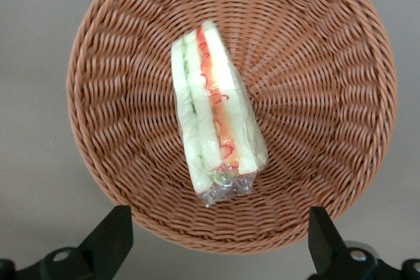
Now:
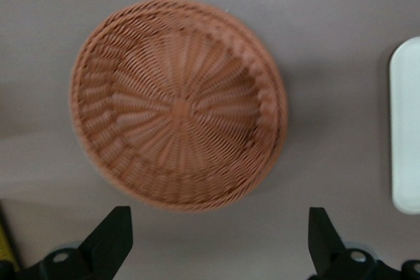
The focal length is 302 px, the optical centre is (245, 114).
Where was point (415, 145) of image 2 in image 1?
out of view
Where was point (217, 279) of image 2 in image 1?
out of view
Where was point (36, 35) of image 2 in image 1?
out of view
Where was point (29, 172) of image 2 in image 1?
out of view
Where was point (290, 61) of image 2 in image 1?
hidden
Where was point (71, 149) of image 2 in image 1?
[44, 117]
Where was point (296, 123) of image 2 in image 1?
hidden
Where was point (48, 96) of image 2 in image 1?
[35, 31]
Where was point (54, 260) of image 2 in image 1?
on the gripper
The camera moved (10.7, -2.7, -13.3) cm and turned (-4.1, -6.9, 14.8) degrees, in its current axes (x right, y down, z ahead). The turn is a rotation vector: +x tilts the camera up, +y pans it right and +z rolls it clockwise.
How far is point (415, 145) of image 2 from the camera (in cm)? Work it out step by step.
Match in image 1: out of view, so can't triangulate
Estimated depth ≈ 44.2 cm
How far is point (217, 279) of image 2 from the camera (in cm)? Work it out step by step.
Match in image 1: out of view, so can't triangulate
Estimated depth ≈ 54.5 cm
